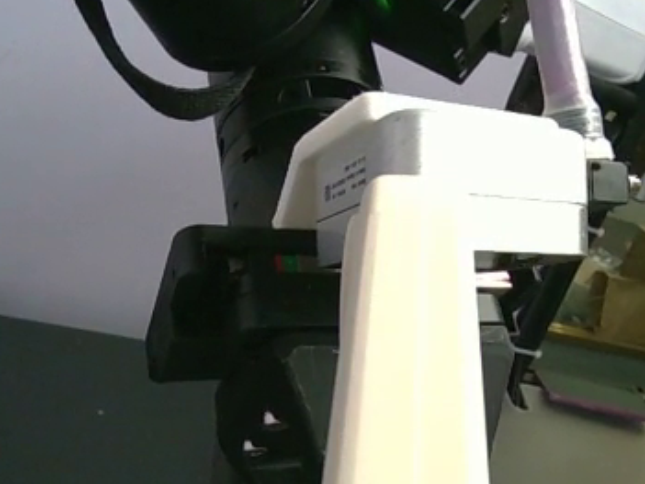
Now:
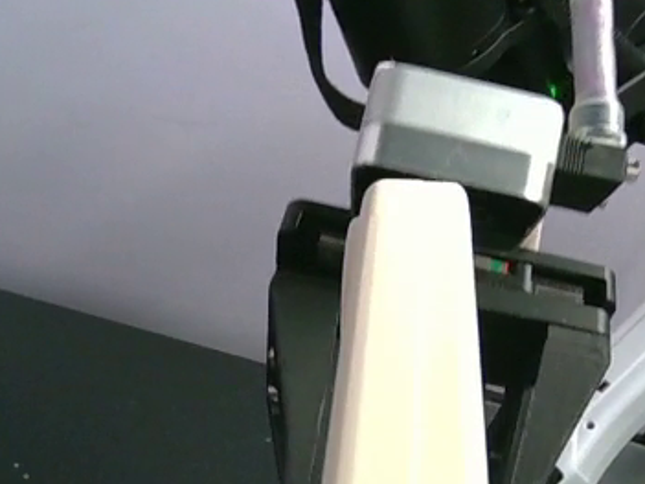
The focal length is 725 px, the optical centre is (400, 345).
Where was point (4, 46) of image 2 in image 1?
out of view
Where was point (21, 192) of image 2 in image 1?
out of view
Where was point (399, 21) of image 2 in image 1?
moved
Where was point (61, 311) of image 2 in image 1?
out of view
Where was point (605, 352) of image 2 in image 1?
moved
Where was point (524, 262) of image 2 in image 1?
moved
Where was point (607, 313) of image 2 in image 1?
moved
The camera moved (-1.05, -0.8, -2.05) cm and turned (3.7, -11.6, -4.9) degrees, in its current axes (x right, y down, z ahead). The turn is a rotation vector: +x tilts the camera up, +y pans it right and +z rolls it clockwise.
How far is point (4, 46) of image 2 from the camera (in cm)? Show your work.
Match in image 1: out of view, so can't triangulate
Depth by eye ≈ 66.5 cm
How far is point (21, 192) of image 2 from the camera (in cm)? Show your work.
Match in image 1: out of view, so can't triangulate
Depth by eye ≈ 73.4 cm
